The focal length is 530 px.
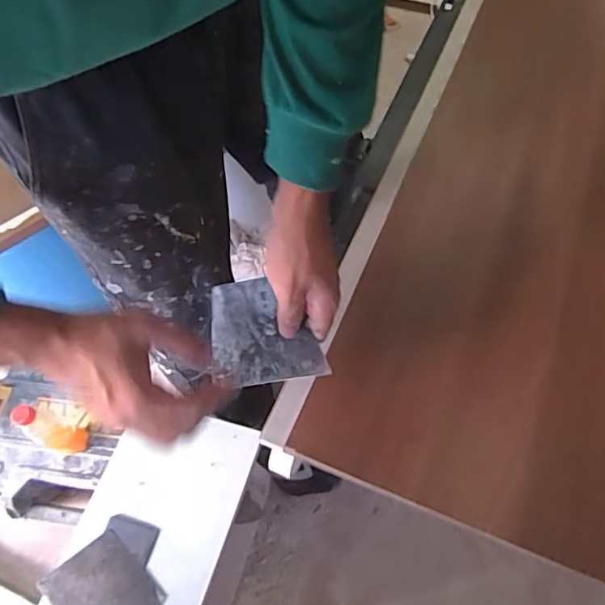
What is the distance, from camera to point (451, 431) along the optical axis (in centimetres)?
49.9

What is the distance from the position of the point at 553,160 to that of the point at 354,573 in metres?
0.757

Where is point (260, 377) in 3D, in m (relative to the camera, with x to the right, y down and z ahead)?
(-0.033, 0.064, 0.490)

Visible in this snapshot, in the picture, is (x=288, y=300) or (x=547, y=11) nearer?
(x=288, y=300)

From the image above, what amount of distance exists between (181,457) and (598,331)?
1.847ft

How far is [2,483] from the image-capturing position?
1.033m

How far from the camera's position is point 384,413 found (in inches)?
20.68

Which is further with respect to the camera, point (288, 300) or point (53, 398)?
point (53, 398)

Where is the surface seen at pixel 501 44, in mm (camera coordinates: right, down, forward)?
(303, -389, 731)

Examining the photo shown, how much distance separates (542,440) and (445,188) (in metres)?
0.309

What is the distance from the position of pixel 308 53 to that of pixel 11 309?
0.274 metres

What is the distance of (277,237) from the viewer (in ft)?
1.383

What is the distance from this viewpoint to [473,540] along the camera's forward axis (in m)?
0.922

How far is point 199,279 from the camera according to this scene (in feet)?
2.030

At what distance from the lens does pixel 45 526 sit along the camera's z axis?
3.621 feet

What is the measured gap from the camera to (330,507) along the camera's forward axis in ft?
3.335

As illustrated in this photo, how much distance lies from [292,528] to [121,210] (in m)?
0.712

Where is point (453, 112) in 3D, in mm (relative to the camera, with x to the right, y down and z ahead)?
(208, -257, 671)

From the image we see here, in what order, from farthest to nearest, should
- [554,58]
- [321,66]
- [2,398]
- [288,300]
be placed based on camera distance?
[2,398]
[554,58]
[288,300]
[321,66]

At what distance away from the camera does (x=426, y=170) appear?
637 millimetres

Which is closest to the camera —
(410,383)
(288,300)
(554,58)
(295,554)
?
(288,300)

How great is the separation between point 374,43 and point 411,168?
282mm
